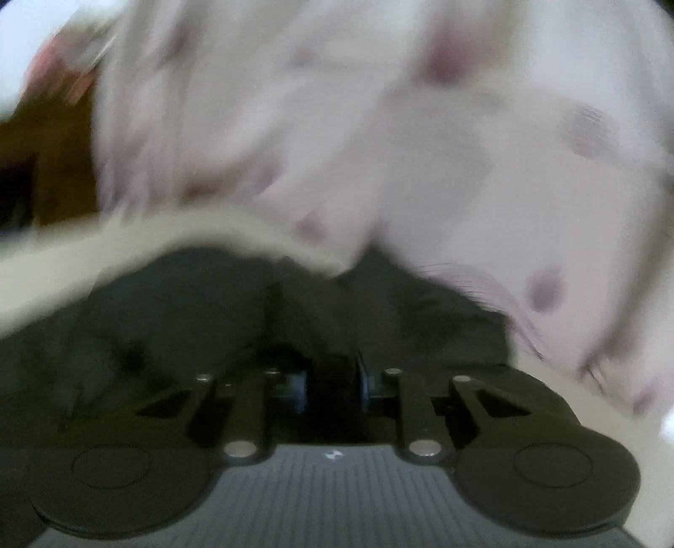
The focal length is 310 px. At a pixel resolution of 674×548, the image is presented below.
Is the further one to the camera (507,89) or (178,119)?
(178,119)

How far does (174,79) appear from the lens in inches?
20.60

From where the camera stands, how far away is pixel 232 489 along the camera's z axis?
0.142 ft

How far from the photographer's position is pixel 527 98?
0.299 metres

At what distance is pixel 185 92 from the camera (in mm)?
514

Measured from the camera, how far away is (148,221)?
505 mm

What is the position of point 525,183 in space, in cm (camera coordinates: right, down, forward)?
(26.7, -13.4, 35.3)

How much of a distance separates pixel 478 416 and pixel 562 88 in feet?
1.492

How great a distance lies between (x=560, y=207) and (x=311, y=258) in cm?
39.0

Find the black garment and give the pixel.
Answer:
(202, 312)

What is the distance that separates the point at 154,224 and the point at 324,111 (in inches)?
14.19

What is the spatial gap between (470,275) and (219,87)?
1.827ft

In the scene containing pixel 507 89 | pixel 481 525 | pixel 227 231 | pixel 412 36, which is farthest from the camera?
pixel 227 231

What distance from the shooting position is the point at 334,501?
1.66 inches

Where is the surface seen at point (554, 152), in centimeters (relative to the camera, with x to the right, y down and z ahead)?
(30.2, -17.4, 31.6)

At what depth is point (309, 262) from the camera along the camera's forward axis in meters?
0.486

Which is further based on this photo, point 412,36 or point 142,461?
point 412,36

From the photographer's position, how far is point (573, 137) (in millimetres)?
295
